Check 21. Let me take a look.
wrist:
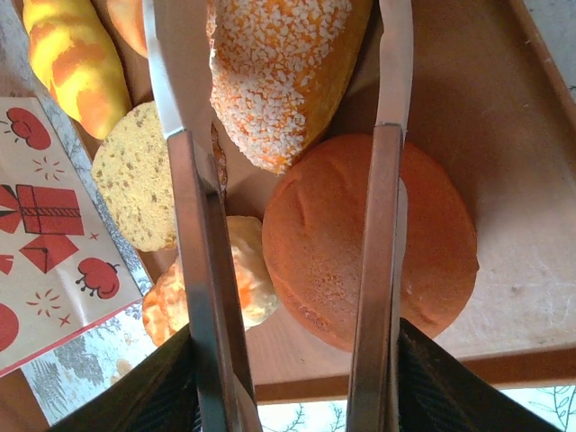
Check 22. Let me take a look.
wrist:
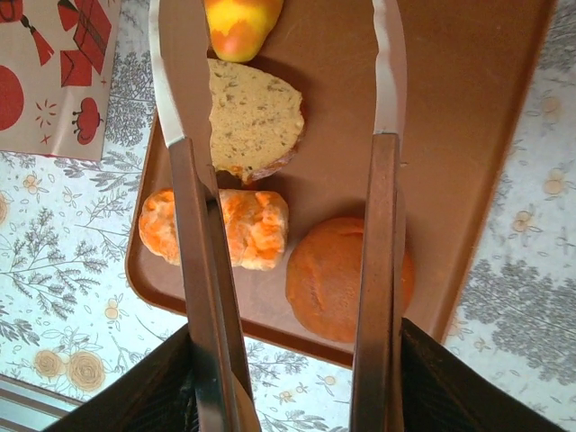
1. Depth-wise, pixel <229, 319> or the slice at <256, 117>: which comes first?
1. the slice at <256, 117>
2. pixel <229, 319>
2
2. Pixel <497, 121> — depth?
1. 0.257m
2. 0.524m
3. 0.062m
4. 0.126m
1
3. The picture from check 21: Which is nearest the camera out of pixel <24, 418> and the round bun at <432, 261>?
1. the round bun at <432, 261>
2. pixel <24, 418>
1
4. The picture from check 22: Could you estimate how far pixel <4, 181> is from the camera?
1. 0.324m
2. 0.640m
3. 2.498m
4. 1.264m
1
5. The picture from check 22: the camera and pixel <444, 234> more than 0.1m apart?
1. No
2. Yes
2
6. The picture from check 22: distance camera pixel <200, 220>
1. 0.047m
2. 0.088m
2
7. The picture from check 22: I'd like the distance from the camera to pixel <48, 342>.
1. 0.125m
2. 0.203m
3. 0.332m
3
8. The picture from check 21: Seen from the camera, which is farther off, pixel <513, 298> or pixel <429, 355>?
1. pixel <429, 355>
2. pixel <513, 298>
2
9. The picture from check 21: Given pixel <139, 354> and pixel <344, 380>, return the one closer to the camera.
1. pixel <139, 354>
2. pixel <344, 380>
2
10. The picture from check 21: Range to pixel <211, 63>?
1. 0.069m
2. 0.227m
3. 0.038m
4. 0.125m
4
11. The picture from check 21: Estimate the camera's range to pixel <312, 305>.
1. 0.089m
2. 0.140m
2
